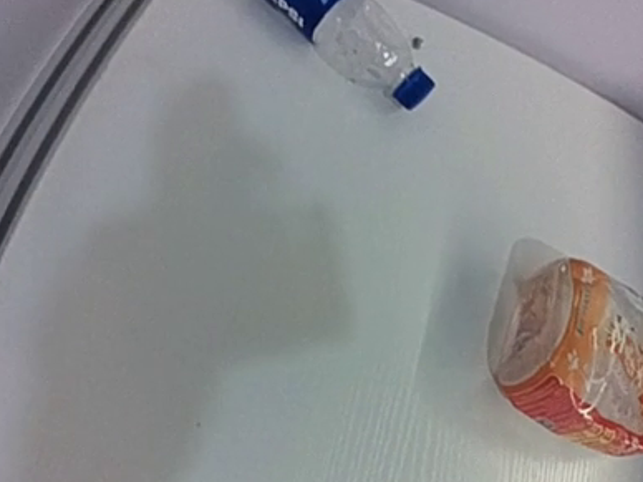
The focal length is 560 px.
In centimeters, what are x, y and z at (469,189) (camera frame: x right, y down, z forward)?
(11.3, -4.0, 42.1)

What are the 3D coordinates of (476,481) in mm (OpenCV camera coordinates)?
(99, 154, 329)

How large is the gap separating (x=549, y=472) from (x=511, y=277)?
145mm

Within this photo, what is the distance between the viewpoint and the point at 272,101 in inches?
15.94

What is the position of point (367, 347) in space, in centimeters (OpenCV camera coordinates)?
(2.8, 6.6, 34.7)

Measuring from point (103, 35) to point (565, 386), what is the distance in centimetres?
41.7

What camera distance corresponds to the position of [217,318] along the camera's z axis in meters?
0.330

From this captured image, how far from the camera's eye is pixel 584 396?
307mm

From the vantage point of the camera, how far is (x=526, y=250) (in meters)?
0.413

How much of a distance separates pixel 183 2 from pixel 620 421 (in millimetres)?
450

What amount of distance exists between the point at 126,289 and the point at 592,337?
0.288 m

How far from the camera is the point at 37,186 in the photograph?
1.089 ft

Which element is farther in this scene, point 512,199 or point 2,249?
point 512,199

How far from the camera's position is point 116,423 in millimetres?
290

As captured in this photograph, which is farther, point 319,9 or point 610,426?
point 319,9

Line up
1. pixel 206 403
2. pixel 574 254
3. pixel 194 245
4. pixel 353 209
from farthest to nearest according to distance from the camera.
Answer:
1. pixel 574 254
2. pixel 353 209
3. pixel 194 245
4. pixel 206 403

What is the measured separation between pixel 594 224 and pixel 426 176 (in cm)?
16.2

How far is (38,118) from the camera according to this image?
362mm

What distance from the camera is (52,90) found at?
37.7 cm

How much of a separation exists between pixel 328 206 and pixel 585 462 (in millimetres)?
262

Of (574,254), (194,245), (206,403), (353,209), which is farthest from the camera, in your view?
(574,254)

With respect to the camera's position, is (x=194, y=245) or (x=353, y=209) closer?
(x=194, y=245)

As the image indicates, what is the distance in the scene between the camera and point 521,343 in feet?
1.150
